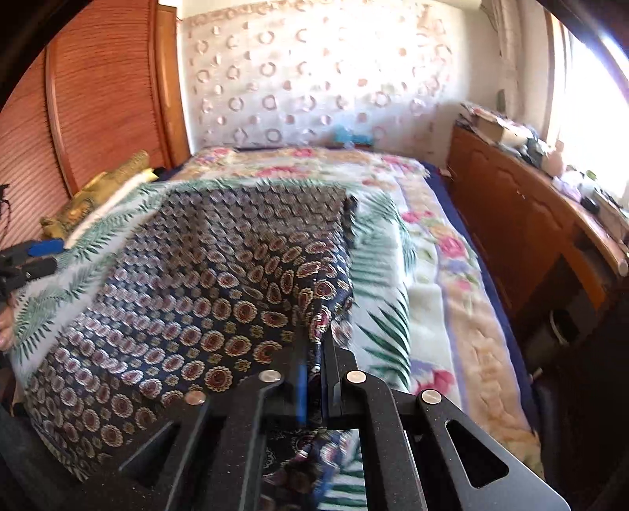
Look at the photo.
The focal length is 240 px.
How much more distant from the viewpoint is the point at (x=503, y=386) than the point at (x=256, y=295)? -> Approx. 17.1 cm
For this photo, is the point at (x=388, y=171) or the point at (x=139, y=311) closer to the camera? -> The point at (x=139, y=311)
How far is the point at (x=139, y=311) located from the point at (x=388, y=171)? -> Approx. 115.8 cm
does the camera sit more than 20 cm from the point at (x=492, y=364)
(Y/N) -> Y
Distance of the point at (x=224, y=153) relative to the point at (x=503, y=386)? -> Approx. 161.7 cm
